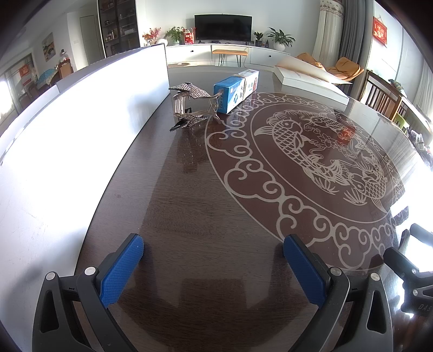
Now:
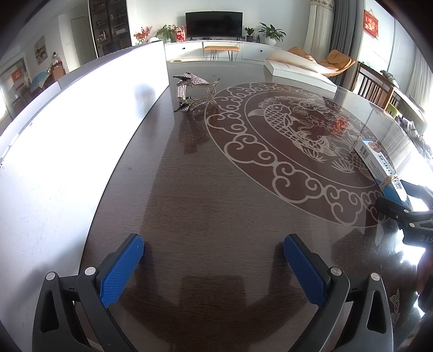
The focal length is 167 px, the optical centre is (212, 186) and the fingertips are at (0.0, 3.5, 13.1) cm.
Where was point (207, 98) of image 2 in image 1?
[209, 112]
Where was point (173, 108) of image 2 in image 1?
[172, 122]
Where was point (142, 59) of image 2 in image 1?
[142, 64]
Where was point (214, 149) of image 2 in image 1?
[213, 178]
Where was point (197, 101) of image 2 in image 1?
[197, 118]
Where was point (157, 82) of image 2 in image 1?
[156, 90]
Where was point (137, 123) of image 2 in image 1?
[131, 138]
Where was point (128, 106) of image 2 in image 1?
[123, 117]
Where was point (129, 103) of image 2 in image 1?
[123, 115]
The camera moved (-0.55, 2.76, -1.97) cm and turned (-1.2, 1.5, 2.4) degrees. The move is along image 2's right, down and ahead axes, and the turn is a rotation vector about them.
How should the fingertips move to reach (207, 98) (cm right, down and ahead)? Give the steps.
Match in image 1: (209, 112)
Lens distortion: too large to triangulate
Depth by eye ≈ 20.6 cm
Right of the camera ≈ -0.7 cm
Down from the camera ≈ -12.1 cm
Offset = (right, down, depth) - fingertips = (-0.7, -12.1, 20.6) - (0.0, 3.5, 13.1) = (-0.7, -15.6, 7.5) cm
Between the fingers? no
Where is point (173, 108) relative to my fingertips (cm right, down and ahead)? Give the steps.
Match in image 1: (172, 122)
Lens distortion: too large to triangulate
Depth by eye ≈ 22.0 cm
Right of the camera ≈ -5.6 cm
Down from the camera ≈ -11.3 cm
Offset = (right, down, depth) - fingertips = (-5.6, -11.3, 22.0) - (0.0, 3.5, 13.1) = (-5.6, -14.8, 8.9) cm
Between the fingers? no
